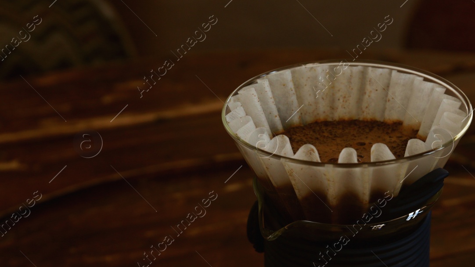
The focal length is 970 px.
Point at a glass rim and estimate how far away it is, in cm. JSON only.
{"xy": [354, 63], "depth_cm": 47.7}
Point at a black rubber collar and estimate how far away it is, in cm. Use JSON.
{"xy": [351, 250], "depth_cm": 43.9}
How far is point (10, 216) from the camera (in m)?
0.69
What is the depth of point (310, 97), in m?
0.48
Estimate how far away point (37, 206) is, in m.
0.71
